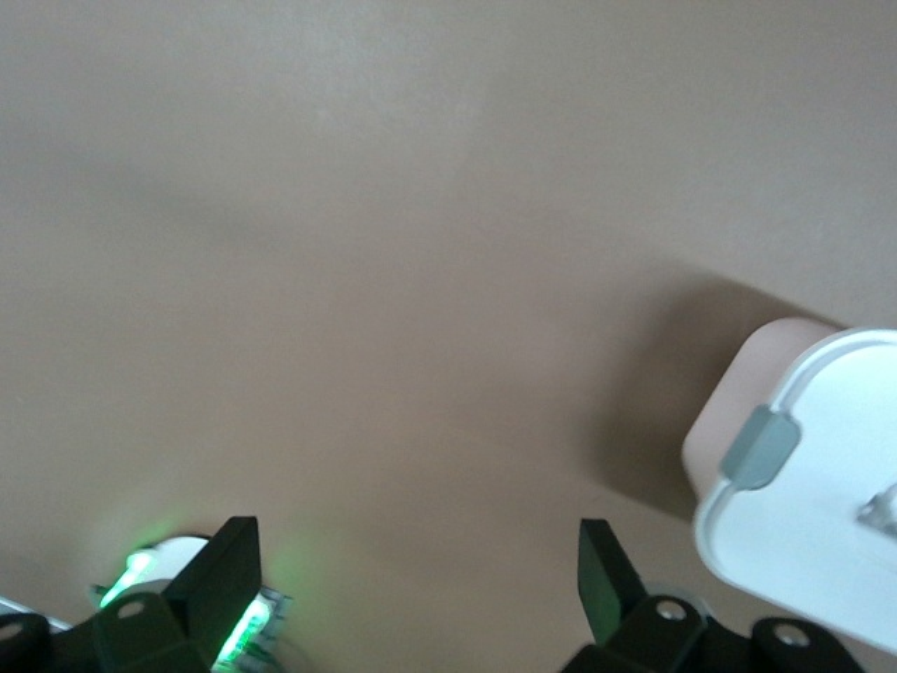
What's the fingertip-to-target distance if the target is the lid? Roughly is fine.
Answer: Approximately 40 centimeters
